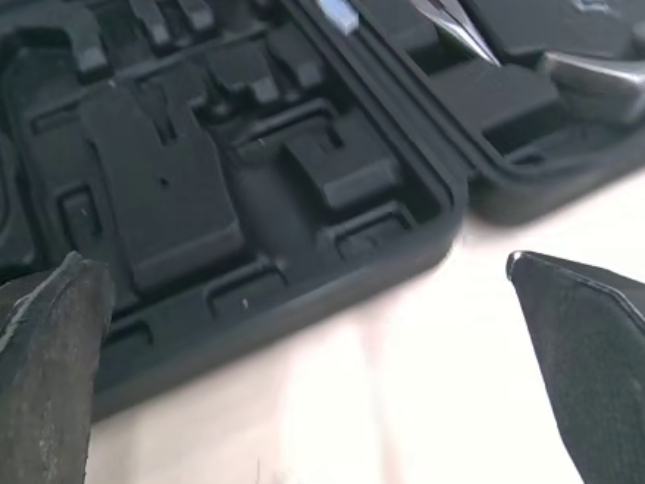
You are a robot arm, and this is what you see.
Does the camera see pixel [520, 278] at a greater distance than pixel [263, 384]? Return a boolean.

False

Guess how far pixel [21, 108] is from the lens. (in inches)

9.3 inches

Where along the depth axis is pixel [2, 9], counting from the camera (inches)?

10.5 inches

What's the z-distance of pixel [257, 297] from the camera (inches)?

7.3 inches

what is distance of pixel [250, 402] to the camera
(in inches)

7.0 inches

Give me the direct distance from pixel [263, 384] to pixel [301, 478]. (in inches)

1.2 inches

